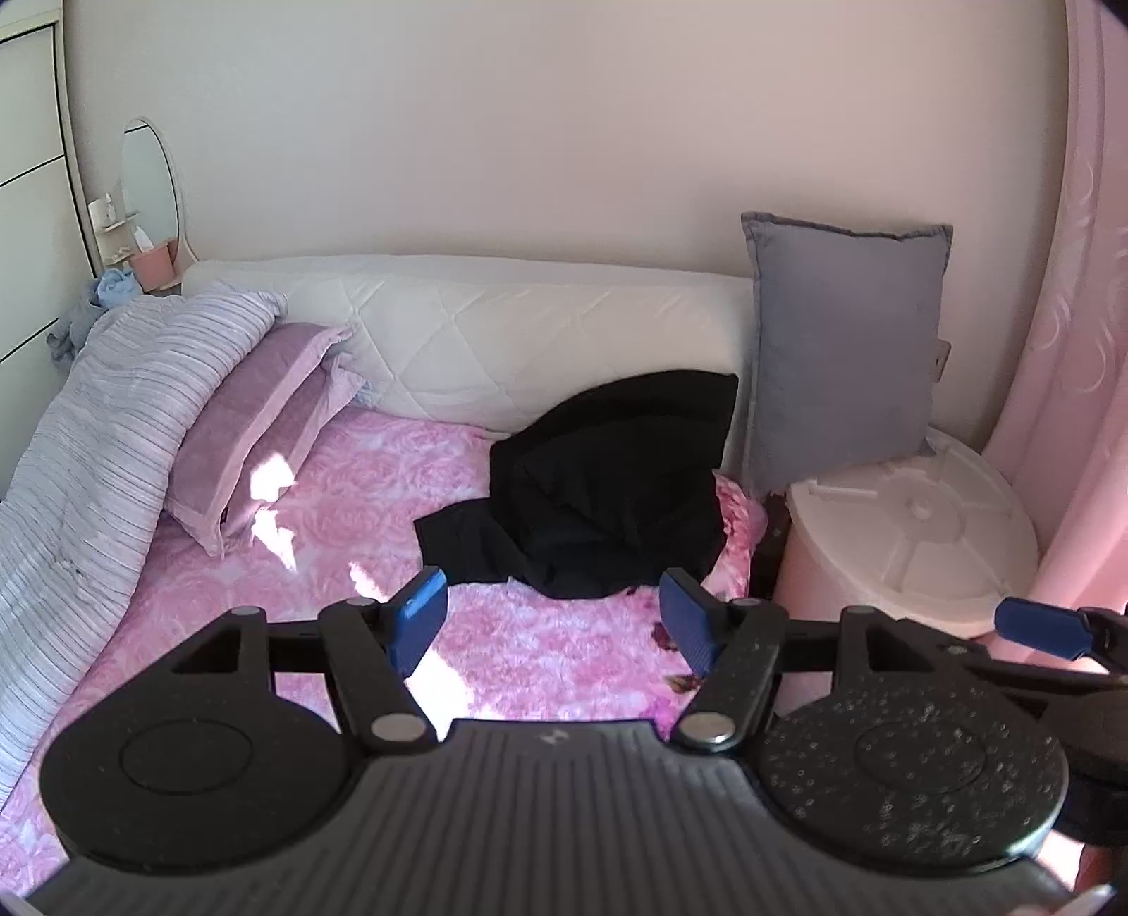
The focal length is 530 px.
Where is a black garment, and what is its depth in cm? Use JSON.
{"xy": [601, 494], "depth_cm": 64.1}
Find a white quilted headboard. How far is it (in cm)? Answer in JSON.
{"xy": [483, 342], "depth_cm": 86.0}
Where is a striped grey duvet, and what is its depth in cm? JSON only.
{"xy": [182, 354], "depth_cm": 71.2}
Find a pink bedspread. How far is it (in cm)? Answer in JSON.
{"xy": [515, 653], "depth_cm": 59.6}
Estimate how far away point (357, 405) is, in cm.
102.4
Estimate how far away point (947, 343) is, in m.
0.758
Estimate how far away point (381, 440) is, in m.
0.940
